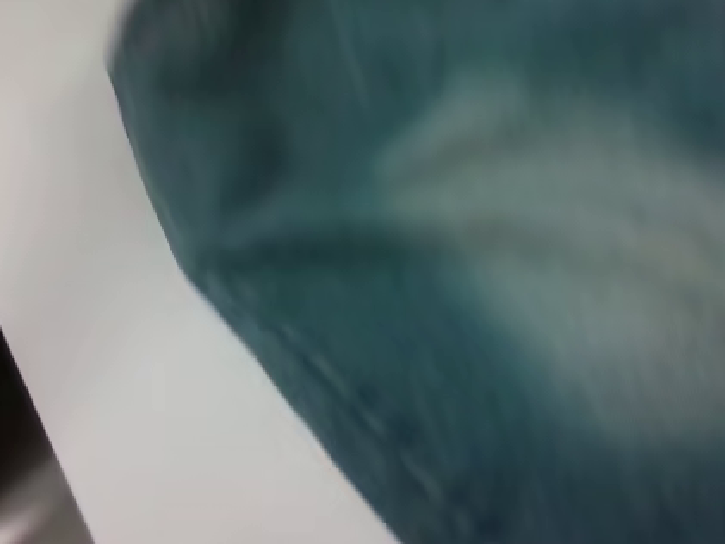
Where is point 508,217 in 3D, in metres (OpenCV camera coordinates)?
(0.050, -0.018, 0.353)

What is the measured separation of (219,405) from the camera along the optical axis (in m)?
0.39

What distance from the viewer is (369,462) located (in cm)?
34.2

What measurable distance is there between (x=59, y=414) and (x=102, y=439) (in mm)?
32

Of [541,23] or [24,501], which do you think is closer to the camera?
[541,23]

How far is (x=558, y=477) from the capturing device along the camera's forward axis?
30.4 centimetres

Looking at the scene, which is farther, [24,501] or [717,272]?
[24,501]

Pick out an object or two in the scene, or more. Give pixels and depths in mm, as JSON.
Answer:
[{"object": "faded denim", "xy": [612, 238], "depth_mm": 328}]

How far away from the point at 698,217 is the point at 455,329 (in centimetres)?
8.6

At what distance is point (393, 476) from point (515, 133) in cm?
12.7

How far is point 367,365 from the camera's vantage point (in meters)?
0.36

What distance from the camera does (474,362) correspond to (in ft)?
1.11

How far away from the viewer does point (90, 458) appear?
1.374 feet

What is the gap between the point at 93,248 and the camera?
1.572ft

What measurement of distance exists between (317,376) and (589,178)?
116 mm

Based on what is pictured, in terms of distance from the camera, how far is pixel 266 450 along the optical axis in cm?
36.9

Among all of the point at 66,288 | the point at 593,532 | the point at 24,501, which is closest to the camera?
the point at 593,532

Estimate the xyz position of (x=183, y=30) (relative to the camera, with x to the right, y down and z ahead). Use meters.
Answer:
(-0.082, -0.110, 0.475)
